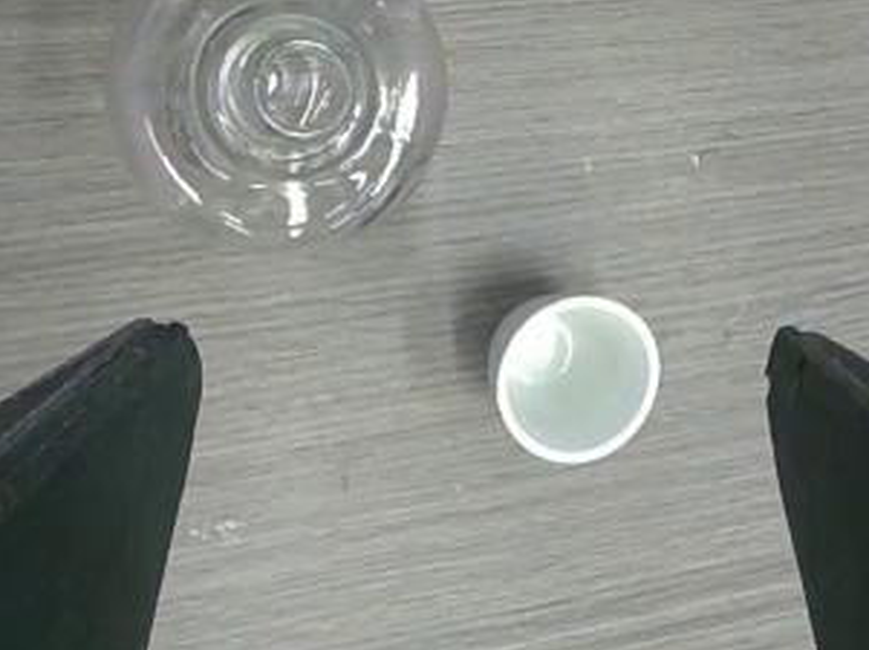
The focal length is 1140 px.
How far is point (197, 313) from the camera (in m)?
0.309
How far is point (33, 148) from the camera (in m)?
0.292
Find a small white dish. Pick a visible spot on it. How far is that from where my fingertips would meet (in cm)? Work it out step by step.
Where the fingertips would meet: pixel (479, 347), depth: about 14.9 cm
Small white dish: pixel (575, 368), depth: about 31.6 cm
Forward = object depth - fingertip depth = 31.6 - 14.9 = 16.7 cm
Right of the fingertips: about 2.3 cm
Down from the fingertips: about 2.6 cm
Straight-line distance = sqrt(forward^2 + right^2 + down^2) = sqrt(16.7^2 + 2.3^2 + 2.6^2) = 17.1 cm
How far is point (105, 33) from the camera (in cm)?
29.4
